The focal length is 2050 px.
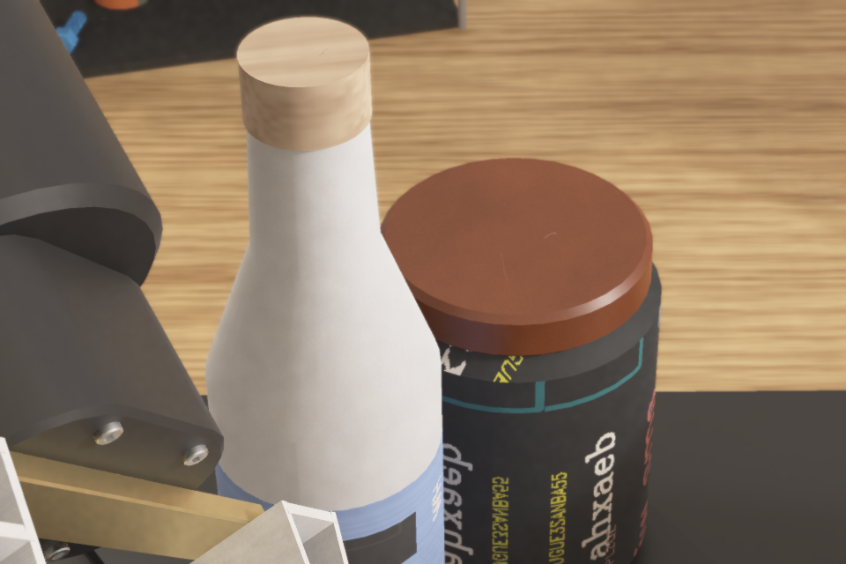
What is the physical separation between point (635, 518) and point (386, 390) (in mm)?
163

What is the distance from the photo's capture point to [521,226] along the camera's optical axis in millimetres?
596

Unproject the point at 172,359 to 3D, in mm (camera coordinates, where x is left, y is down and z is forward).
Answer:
(46, 14, 379)

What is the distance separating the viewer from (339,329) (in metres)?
0.489

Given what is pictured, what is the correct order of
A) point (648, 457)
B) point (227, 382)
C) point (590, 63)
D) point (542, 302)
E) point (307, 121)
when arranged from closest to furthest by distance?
point (307, 121), point (227, 382), point (542, 302), point (648, 457), point (590, 63)

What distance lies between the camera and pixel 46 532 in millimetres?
352

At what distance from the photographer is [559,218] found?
0.599 meters

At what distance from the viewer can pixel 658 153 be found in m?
2.057

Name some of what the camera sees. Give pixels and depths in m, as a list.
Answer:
- jar (537,356): 0.573 m

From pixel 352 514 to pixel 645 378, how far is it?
0.124 meters

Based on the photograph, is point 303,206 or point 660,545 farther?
point 660,545

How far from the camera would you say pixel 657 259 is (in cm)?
192.0

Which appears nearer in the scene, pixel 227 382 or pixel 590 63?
pixel 227 382

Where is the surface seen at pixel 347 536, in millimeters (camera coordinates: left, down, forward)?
(19, 64, 518)

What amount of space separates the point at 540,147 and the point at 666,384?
37.8cm

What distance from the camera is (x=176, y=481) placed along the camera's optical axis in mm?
384

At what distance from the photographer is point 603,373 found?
1.901 ft

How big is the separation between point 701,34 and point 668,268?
0.420 meters
